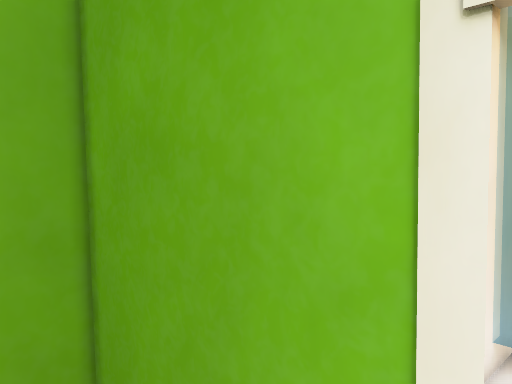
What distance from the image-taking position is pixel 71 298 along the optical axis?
96.1 cm

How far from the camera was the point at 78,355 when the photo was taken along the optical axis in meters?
0.978

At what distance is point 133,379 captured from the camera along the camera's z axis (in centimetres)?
86.5

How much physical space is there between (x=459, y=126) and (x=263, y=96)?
0.840 feet

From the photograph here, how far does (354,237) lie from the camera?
1.499 ft

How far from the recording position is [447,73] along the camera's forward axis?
366 mm

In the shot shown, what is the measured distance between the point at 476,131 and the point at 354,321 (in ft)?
0.778

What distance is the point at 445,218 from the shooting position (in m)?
0.375

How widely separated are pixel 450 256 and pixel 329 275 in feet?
0.483

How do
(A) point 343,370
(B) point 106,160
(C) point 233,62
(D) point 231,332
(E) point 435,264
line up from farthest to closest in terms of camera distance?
(B) point 106,160, (D) point 231,332, (C) point 233,62, (A) point 343,370, (E) point 435,264

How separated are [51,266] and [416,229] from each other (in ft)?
2.670

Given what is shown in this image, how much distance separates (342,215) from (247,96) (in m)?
0.214

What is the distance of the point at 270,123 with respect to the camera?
538 millimetres

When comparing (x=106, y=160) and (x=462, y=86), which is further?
(x=106, y=160)

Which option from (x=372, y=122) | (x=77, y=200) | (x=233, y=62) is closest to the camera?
(x=372, y=122)

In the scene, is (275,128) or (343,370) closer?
(343,370)

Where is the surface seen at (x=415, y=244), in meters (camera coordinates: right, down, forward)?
(0.155, 0.051, 0.407)

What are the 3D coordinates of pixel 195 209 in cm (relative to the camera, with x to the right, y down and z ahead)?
(-9.7, 2.8, 66.9)

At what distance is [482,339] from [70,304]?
87.5 cm

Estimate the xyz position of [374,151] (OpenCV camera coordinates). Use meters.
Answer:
(0.123, -0.042, 0.433)

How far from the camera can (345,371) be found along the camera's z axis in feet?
1.564

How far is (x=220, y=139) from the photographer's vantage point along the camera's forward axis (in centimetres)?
61.3

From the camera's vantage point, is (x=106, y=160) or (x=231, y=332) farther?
(x=106, y=160)
